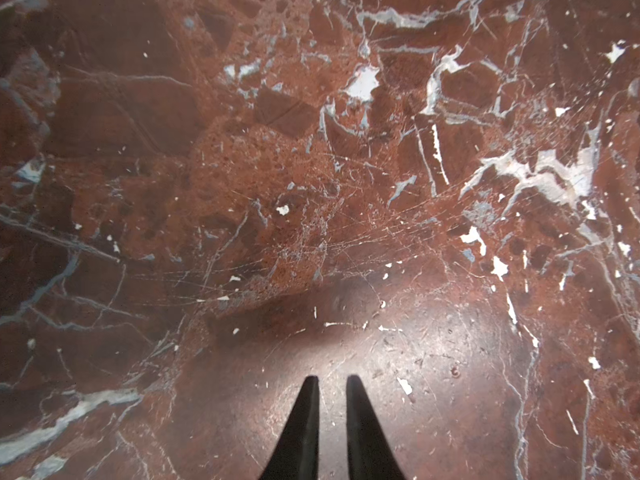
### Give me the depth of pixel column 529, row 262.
6.0 inches

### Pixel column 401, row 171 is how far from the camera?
5.8 inches

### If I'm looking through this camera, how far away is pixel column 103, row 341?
5.6 inches

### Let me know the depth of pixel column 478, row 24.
5.9 inches

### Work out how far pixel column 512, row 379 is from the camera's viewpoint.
6.0 inches

